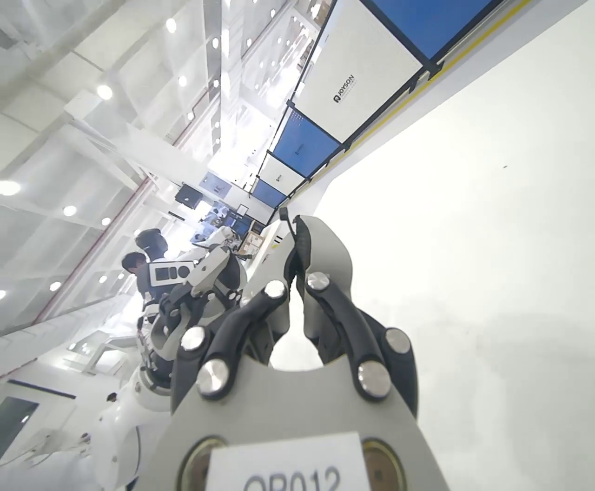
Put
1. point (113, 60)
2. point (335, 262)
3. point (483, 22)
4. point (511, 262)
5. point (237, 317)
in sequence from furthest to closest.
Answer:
point (113, 60) → point (483, 22) → point (511, 262) → point (335, 262) → point (237, 317)

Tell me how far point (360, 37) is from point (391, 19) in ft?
0.902

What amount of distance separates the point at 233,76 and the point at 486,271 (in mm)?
7421

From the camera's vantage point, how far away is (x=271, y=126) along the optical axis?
595.9cm

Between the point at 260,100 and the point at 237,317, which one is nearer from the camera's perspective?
the point at 237,317

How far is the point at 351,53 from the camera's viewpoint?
2071 mm

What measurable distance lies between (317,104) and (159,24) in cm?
389.5

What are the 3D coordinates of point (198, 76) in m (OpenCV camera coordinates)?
(-2.734, -4.224, 5.554)

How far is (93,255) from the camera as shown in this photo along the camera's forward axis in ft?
18.192

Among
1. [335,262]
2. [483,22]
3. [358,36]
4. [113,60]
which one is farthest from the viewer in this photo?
[113,60]

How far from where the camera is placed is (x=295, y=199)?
4.428 m

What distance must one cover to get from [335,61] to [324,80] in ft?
0.781

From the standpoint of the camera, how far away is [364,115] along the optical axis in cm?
255.4

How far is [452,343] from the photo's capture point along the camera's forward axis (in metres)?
0.177

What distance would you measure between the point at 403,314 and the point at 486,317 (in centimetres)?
7.8

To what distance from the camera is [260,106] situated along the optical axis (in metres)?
6.064

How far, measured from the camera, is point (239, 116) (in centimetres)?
598.5

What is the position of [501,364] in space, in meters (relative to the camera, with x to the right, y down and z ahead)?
(0.141, 0.091, 0.146)

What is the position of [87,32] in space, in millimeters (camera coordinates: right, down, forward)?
(-3636, -3434, 3465)

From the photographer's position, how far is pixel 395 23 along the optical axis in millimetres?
1759

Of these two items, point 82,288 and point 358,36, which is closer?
point 358,36

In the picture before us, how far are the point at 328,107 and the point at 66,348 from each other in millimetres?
8673

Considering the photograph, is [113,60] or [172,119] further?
[172,119]
